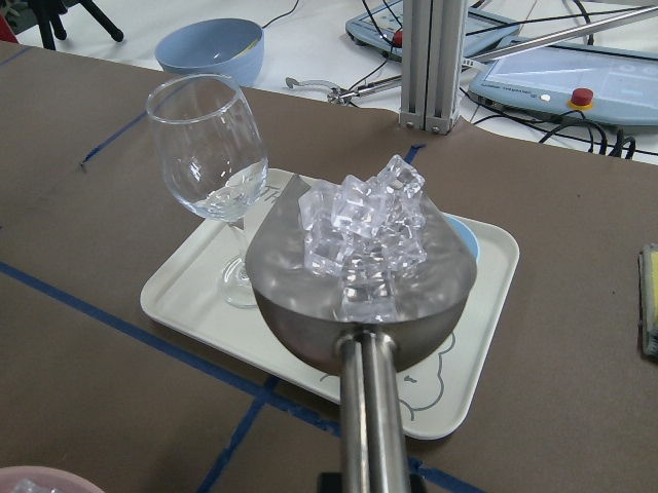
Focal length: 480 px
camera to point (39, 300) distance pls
18.5 in
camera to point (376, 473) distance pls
4.0 in
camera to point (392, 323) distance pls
5.6 in
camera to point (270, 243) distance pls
6.5 in
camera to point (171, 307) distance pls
17.5 in
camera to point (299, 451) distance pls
13.7 in
